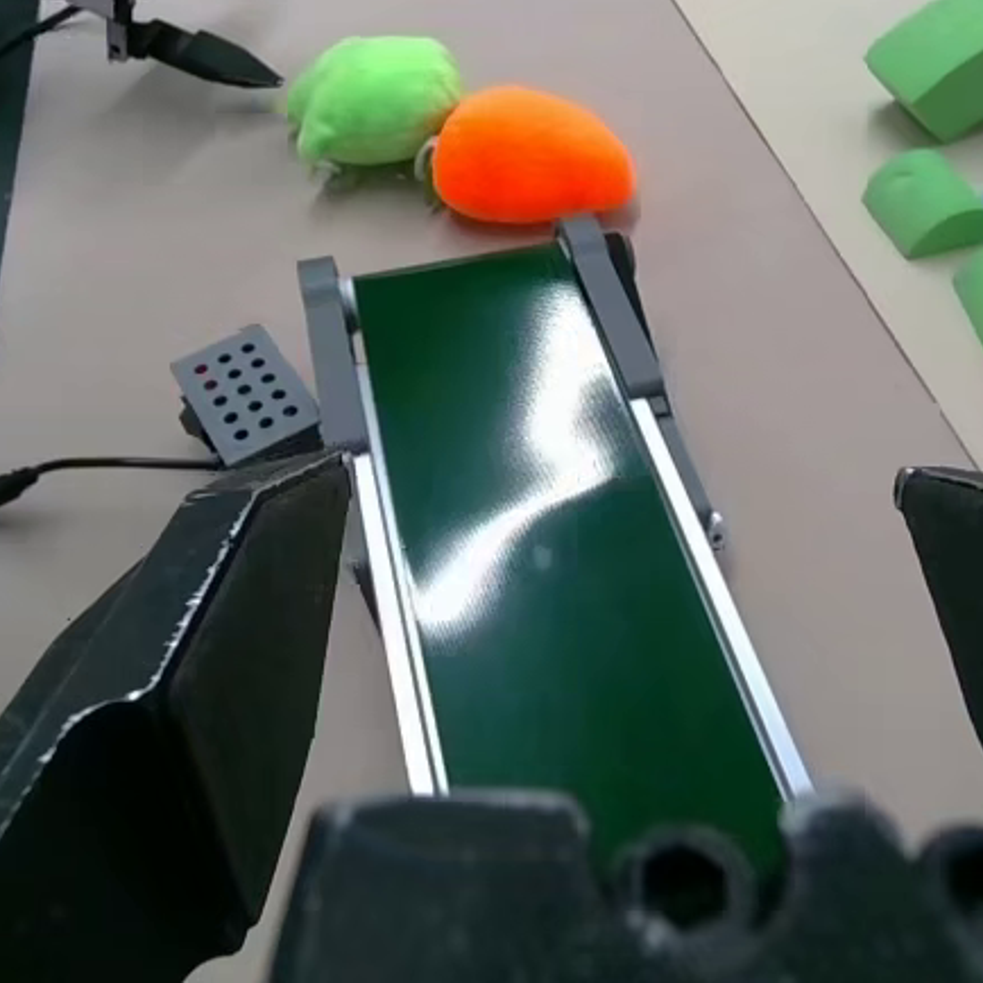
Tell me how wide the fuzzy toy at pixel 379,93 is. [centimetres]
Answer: About 6.4cm
